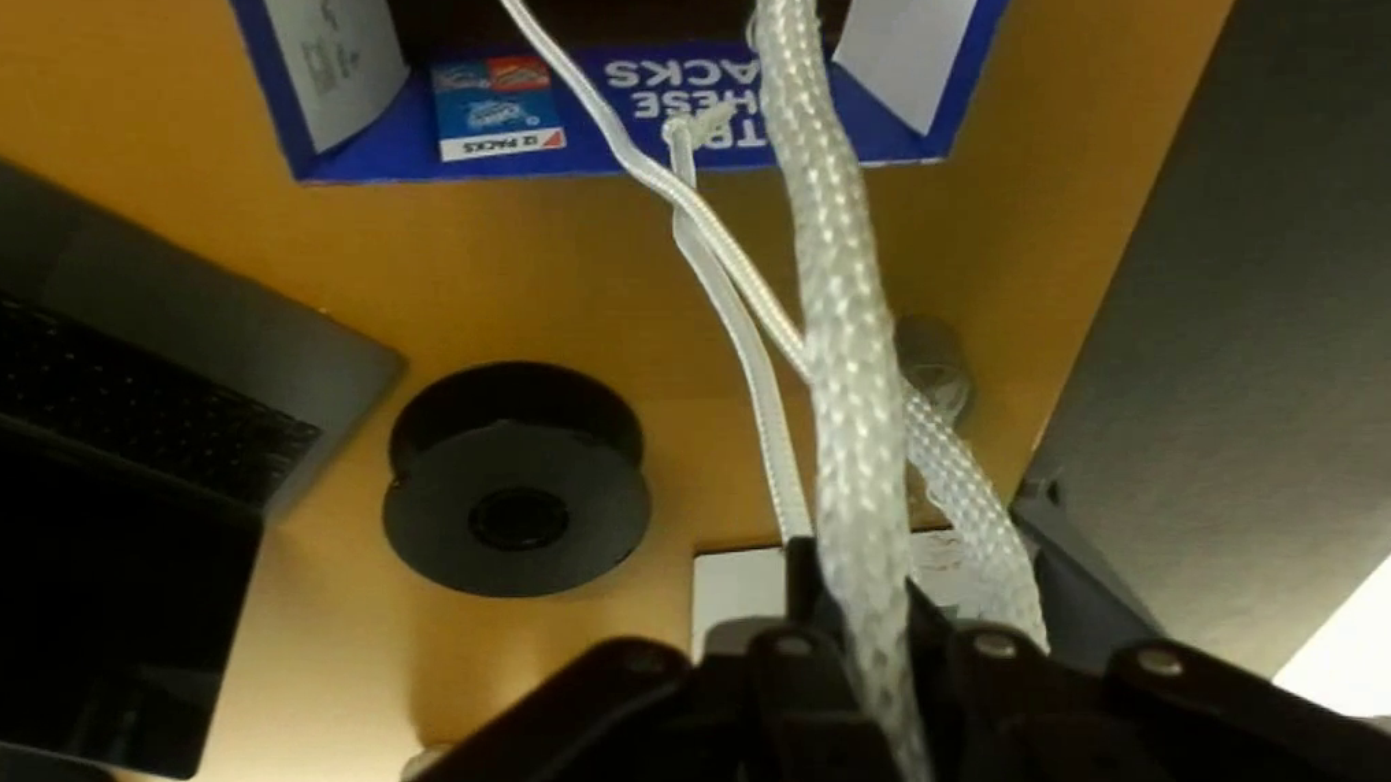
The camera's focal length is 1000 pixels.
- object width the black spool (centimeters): 17.5
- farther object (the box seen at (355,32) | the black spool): black spool
